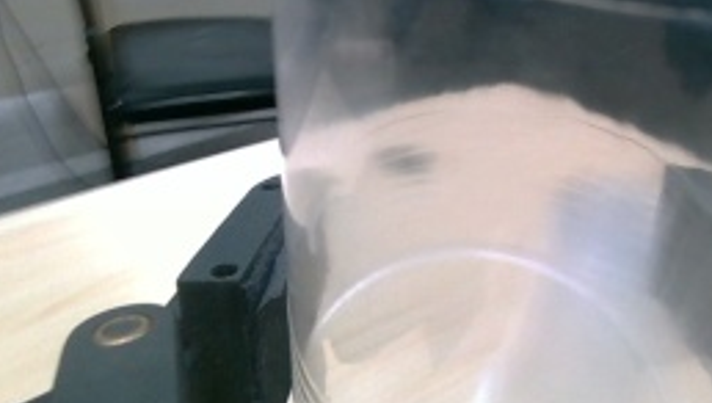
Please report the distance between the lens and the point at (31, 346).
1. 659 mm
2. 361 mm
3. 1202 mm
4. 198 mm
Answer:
2.
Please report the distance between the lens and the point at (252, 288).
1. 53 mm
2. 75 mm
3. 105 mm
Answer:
2.
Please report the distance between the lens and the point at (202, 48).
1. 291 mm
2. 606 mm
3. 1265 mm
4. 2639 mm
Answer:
3.
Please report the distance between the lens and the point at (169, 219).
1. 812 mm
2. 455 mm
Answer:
2.
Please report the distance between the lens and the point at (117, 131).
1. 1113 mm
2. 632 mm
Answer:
1.
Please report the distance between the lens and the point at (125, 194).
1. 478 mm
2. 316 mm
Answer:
1.
